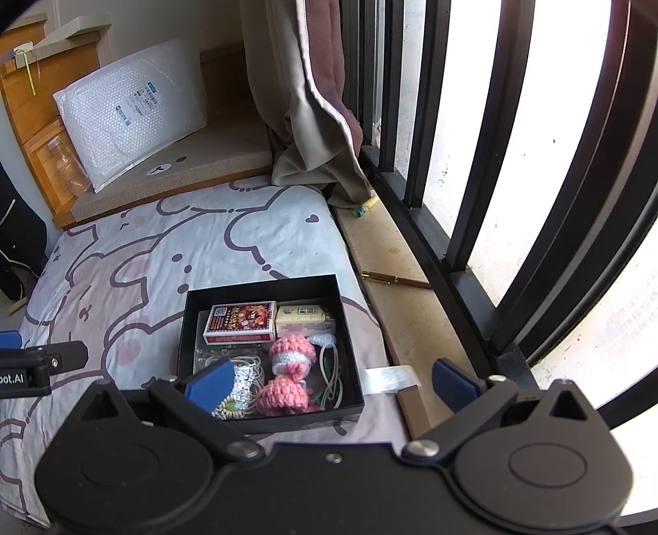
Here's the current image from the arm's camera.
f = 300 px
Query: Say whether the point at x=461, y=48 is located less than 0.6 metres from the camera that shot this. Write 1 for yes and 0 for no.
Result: 1
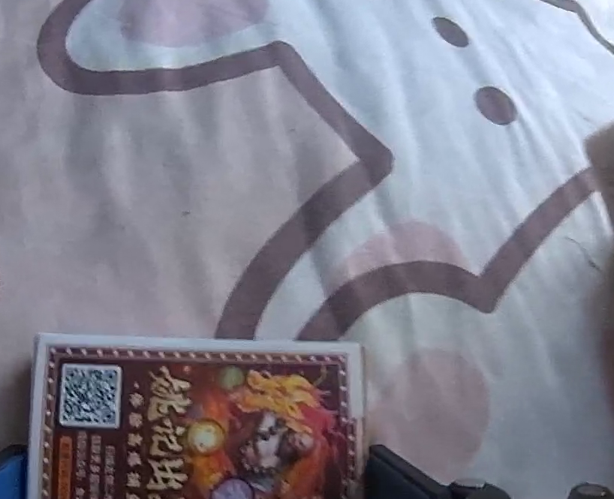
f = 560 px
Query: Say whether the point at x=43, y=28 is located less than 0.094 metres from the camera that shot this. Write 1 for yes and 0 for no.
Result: 0
